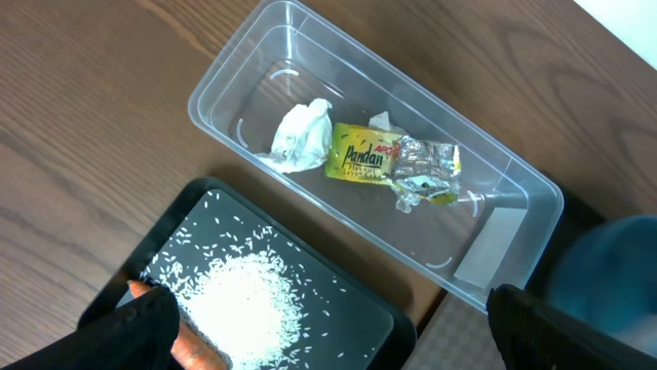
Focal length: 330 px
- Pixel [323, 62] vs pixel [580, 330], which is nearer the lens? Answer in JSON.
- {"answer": "pixel [580, 330]"}
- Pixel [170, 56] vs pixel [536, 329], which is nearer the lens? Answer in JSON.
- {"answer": "pixel [536, 329]"}
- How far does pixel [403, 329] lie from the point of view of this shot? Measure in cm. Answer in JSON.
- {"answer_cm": 35.7}
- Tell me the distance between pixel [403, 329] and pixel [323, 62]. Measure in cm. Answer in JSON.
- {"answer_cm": 29.2}
